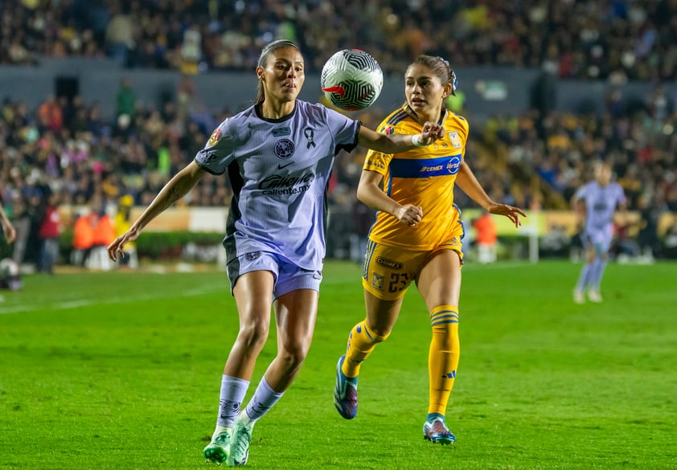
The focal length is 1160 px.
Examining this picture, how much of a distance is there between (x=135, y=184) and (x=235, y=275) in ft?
88.6

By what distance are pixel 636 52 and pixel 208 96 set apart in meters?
16.1

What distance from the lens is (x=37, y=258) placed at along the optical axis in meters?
28.1

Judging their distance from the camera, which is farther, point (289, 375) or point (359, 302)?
point (359, 302)

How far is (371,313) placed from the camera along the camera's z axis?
8.02 m

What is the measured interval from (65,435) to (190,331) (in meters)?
7.15

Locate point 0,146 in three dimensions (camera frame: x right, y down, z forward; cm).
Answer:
(-920, -241, 3145)

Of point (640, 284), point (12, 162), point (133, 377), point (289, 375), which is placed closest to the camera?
point (289, 375)

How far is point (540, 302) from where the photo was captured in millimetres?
19781

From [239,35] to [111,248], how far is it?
110 feet

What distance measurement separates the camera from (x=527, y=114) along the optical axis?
40219mm

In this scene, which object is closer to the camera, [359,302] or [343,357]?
[343,357]

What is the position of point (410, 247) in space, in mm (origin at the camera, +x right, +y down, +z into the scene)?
(482, 81, 7754)

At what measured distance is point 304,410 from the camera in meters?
8.60

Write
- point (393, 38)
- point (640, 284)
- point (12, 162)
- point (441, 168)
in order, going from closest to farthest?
point (441, 168)
point (640, 284)
point (12, 162)
point (393, 38)

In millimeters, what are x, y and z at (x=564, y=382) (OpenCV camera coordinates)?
(2014, 1321, 10328)

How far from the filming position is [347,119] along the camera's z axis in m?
6.63

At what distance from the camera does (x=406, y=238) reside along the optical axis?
25.5 feet

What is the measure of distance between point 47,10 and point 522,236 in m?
16.9

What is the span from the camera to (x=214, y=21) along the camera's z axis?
39.2 metres

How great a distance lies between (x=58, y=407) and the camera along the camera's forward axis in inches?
333

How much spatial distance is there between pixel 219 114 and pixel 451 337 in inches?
1176
